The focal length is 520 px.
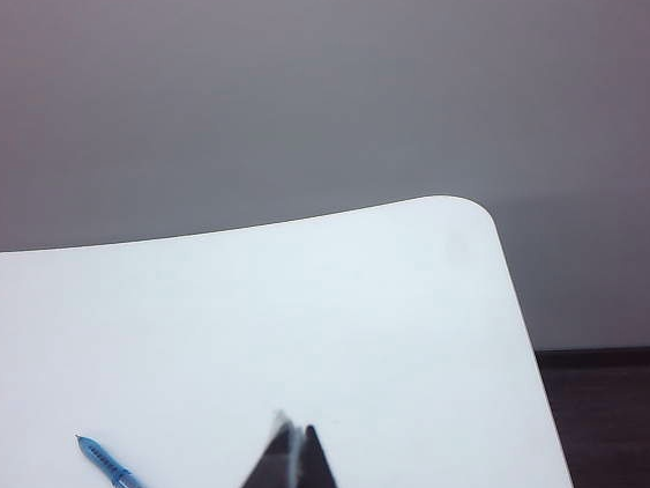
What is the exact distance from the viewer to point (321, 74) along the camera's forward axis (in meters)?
0.731

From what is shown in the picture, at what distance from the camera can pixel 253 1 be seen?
0.676 m

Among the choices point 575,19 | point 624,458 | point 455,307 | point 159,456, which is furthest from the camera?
point 624,458

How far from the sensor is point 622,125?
72.7 centimetres

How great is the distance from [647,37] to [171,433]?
70.5cm

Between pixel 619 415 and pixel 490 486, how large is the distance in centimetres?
89.6

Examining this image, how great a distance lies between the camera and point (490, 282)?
38.5 centimetres

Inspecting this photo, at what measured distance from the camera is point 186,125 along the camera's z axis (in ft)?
2.645

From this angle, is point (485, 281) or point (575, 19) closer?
point (485, 281)

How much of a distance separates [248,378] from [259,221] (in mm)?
576

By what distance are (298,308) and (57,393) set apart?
17.6 cm

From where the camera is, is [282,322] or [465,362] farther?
[282,322]

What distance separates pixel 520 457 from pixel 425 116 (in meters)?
0.561

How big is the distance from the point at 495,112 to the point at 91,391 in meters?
0.618

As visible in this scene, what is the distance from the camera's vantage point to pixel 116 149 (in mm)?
848

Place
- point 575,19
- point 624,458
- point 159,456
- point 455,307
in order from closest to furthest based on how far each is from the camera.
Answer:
point 159,456 → point 455,307 → point 575,19 → point 624,458

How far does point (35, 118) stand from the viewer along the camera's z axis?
825 mm

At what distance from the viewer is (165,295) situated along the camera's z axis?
44.1 cm

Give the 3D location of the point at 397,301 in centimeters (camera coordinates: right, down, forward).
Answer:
(5.4, 4.3, 39.0)

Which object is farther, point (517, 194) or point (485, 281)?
point (517, 194)

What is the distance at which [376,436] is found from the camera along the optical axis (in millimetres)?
309

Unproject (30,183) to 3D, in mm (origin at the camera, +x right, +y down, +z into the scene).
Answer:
(-496, -103, 910)

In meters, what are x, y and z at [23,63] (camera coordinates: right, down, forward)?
(-0.429, -0.258, 0.765)
